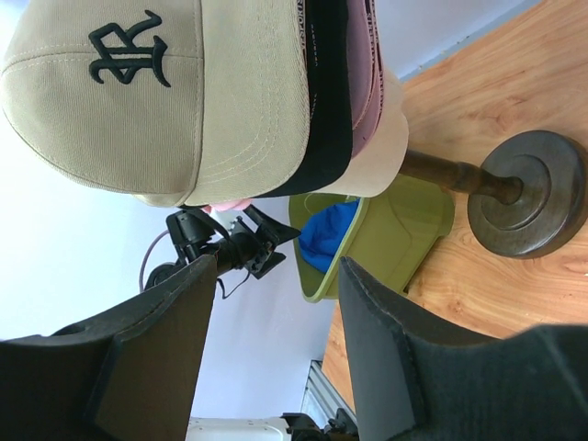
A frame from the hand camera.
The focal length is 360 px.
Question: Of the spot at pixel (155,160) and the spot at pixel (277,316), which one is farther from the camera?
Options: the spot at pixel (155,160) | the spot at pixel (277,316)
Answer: the spot at pixel (277,316)

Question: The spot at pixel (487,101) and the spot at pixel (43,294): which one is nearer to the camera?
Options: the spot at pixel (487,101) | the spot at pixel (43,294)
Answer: the spot at pixel (487,101)

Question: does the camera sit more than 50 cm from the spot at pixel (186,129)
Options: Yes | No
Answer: No

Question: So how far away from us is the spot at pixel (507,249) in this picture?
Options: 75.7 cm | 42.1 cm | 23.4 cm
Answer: 42.1 cm

